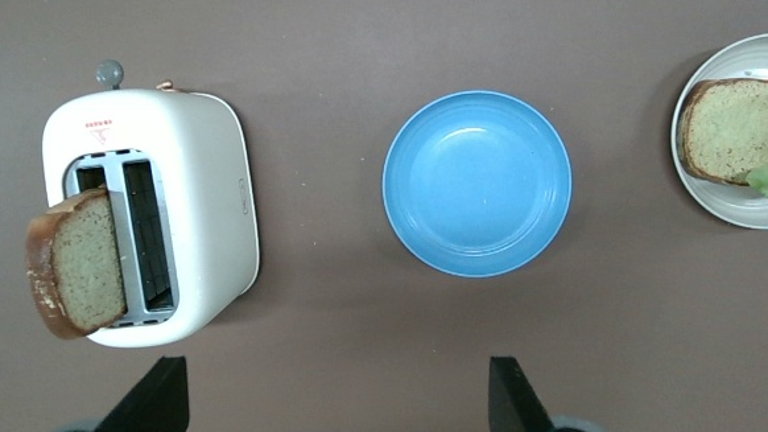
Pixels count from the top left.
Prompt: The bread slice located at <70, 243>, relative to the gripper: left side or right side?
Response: left

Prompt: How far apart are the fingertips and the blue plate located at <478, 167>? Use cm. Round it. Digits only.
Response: 41

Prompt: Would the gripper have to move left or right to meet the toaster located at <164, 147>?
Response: left

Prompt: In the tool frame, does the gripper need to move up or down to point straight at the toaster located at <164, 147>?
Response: up

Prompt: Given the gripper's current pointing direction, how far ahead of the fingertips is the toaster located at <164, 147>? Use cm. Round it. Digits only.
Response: 26

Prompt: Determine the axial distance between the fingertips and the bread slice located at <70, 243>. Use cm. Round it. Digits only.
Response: 21

